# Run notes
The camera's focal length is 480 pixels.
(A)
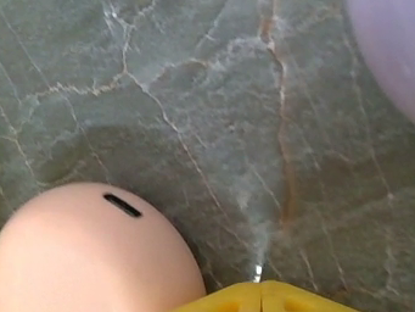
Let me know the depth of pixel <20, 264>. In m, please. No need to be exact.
It's roughly 0.10 m from the lens.

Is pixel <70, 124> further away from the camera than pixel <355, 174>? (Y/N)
Y

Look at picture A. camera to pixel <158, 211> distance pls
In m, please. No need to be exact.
Around 0.10 m.

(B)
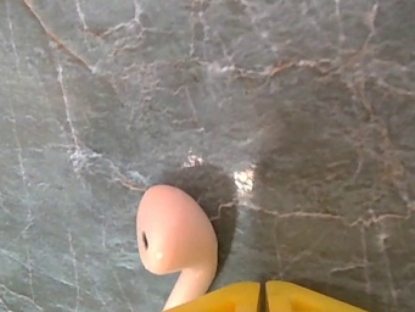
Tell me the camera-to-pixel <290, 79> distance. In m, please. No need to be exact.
It's roughly 0.08 m from the lens.

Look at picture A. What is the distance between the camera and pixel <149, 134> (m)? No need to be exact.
Close to 0.10 m.

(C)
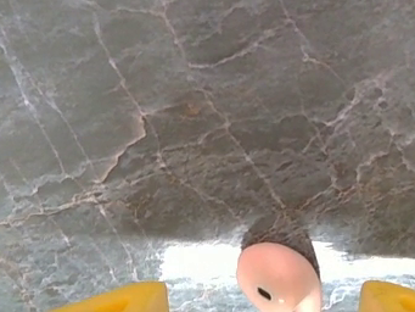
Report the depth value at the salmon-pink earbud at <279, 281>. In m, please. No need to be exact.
Close to 0.10 m.

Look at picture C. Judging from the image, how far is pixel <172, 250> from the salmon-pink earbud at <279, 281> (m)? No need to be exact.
approx 0.03 m

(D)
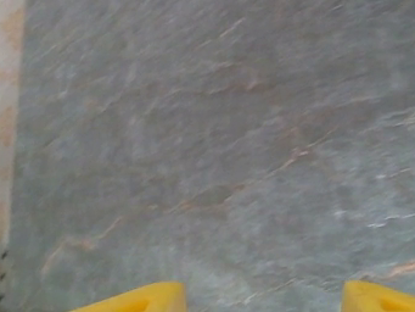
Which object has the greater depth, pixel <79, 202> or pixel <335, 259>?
Pixel <79, 202> is farther.

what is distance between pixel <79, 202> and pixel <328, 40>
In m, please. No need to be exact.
The distance is about 0.34 m.

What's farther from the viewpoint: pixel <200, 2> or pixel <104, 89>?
That's pixel <104, 89>.

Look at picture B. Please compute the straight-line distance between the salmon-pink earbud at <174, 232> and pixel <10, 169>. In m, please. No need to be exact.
0.05 m or so.

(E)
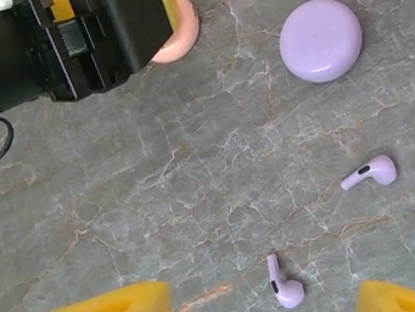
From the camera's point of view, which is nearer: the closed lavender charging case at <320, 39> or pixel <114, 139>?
It's the closed lavender charging case at <320, 39>.

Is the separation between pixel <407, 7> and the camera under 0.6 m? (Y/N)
Y

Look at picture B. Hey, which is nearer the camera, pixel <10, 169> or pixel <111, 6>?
Going with pixel <111, 6>.

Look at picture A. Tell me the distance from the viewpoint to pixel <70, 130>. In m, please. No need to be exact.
0.11 m or so.

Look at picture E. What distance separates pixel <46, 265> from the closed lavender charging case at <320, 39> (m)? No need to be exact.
Somewhere around 0.28 m.

